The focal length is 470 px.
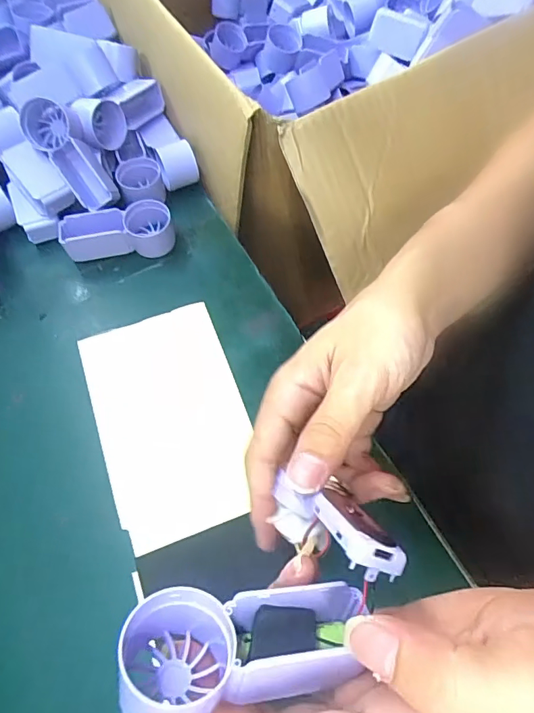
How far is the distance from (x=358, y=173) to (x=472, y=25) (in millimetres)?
205

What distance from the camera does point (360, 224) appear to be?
36.7cm

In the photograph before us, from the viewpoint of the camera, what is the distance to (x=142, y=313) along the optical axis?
39.5 cm

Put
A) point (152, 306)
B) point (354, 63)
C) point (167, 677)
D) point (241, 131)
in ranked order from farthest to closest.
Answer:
point (354, 63)
point (152, 306)
point (241, 131)
point (167, 677)

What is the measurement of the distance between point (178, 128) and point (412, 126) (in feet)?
0.742

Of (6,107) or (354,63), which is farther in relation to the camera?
(354,63)

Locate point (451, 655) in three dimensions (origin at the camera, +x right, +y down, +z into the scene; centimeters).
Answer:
(5.6, 9.0, 14.1)

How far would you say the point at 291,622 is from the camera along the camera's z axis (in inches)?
7.25

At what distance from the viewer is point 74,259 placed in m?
0.411

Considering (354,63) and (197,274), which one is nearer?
(197,274)

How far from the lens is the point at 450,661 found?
0.458 ft

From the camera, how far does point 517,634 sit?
146 millimetres

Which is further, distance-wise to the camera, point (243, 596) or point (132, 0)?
point (132, 0)

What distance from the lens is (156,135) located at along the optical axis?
0.449m

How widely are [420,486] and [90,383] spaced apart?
0.283 m

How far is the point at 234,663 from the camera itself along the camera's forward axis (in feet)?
0.525

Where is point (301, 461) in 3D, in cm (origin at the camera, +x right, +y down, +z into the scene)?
(1.6, 4.9, 22.2)

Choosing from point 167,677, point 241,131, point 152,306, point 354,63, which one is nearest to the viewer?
point 167,677

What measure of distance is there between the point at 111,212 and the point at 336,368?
0.267 meters

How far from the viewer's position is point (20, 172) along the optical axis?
1.283 feet

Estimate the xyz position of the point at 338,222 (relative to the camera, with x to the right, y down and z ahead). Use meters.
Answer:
(0.055, -0.104, 0.364)

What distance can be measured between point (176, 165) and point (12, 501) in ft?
1.023

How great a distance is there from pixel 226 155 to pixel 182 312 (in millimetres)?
138
